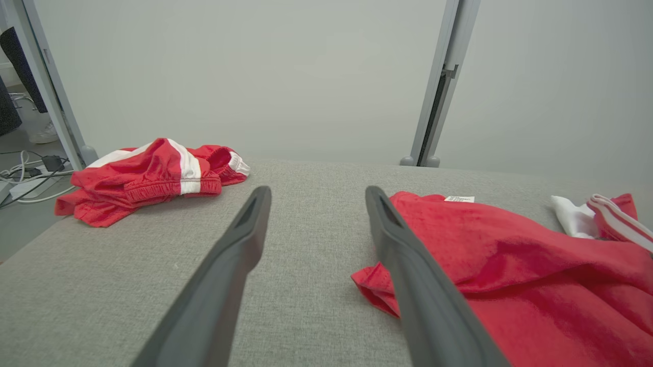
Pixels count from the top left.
Out of the surface at 140,121 and the surface at 262,352, the one further from the camera is the surface at 140,121.
The image puts the surface at 453,19 at a depth of 577 mm.
The estimated depth of the surface at 100,113 from the camera is 658 mm.
As far as I can tell, the surface at 247,34 is 581 mm from the camera.
Compared with the surface at 210,213, the surface at 274,21 is farther from the lens by 285 mm.
